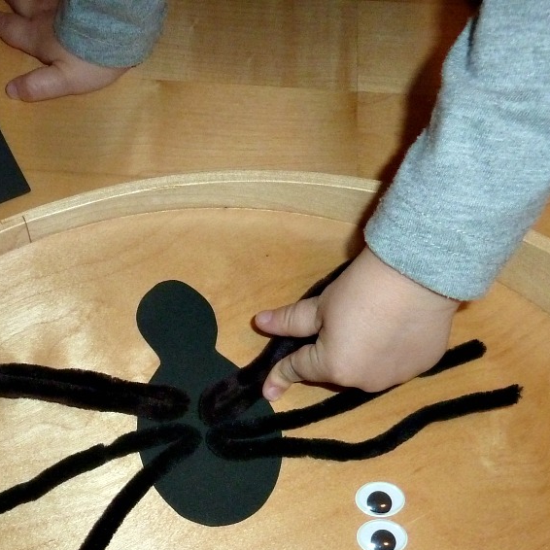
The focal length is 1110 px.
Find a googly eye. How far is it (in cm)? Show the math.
Position in the image: (380, 498)
Endpoints: (355, 498), (405, 499)
Span in pixels = √((405 − 355)² + (499 − 498)²) = 50 px
Real span ≈ 2.0 cm
Depth = focal length × real span ÷ span in pixels = 1110 × 2.0 ÷ 50 = 44.4 cm
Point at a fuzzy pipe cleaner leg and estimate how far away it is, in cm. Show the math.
Position in the image: (364, 445)
Endpoints: (219, 454), (516, 401)
Span in pixels = √((516 − 219)² + (454 − 401)²) = 302 px
Real span ≈ 12.5 cm
Depth = focal length × real span ÷ span in pixels = 1110 × 12.5 ÷ 302 = 45.9 cm
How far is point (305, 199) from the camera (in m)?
0.495
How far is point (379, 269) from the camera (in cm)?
42.7
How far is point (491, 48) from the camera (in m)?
0.387
